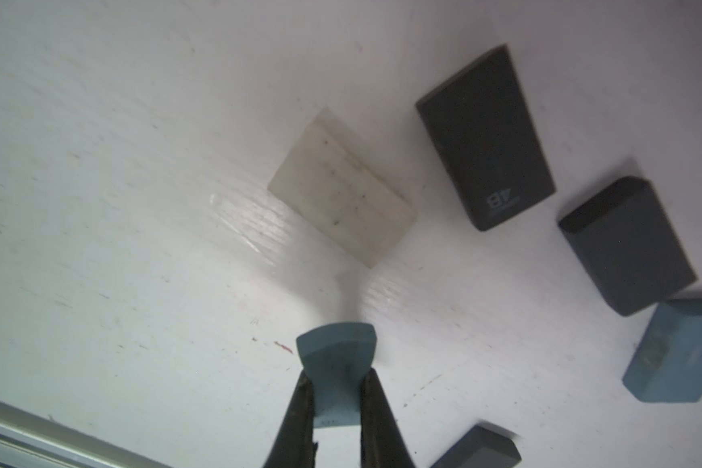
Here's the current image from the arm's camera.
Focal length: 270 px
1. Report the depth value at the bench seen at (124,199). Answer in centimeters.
It's 9.7 cm away.
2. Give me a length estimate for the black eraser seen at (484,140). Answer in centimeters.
4.4 cm or so.
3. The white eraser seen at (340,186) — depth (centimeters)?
Estimated at 8.5 cm.
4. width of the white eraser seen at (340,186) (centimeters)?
Something like 3.0 cm.
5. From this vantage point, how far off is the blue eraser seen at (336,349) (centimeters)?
The depth is 8.6 cm.
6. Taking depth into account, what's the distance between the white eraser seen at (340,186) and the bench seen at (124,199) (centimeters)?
approx 7.8 cm
